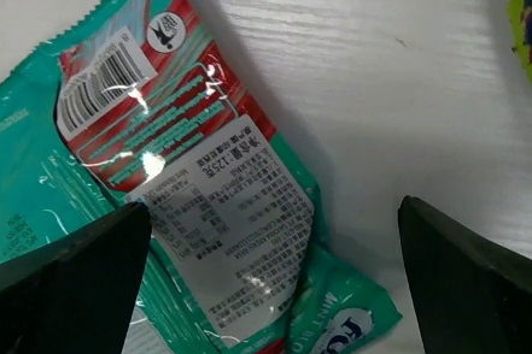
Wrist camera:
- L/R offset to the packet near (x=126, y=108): left 43 millimeters
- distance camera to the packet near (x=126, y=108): 140 millimeters
